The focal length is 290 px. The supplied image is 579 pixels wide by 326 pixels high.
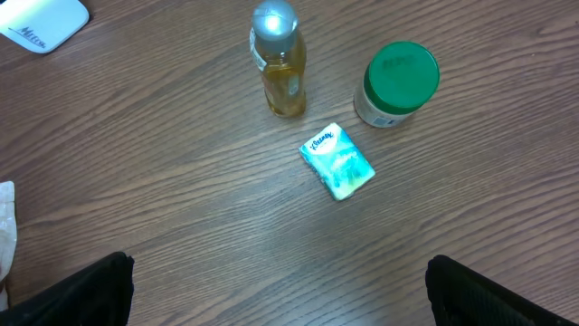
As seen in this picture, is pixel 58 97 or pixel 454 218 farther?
pixel 58 97

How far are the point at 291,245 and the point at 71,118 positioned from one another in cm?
32.1

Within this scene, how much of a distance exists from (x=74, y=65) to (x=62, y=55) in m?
0.022

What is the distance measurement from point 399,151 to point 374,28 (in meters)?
0.157

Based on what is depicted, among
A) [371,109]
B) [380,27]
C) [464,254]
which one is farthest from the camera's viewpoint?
[380,27]

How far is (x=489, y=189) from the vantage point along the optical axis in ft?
1.102

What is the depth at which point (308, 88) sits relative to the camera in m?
0.360

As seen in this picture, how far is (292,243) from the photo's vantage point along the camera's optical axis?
34.1cm

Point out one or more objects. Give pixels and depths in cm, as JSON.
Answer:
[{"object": "teal tissue pack", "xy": [337, 162], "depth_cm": 32.0}, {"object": "yellow bottle", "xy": [278, 62], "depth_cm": 22.7}, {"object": "green-lidded jar", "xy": [397, 81], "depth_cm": 27.0}, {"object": "scanner", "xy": [41, 21], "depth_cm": 34.6}]

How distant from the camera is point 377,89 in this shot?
0.890 ft

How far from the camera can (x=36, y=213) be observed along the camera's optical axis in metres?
0.360

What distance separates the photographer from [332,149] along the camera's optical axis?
0.322 meters

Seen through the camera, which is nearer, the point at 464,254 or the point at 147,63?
the point at 464,254

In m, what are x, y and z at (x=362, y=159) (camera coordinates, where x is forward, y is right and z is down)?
(0.320, 0.082, -0.002)

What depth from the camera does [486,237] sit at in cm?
33.0

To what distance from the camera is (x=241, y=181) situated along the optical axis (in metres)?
0.352

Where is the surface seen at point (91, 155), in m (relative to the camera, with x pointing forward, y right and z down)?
(0.365, -0.245, -0.008)

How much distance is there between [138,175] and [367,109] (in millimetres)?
281
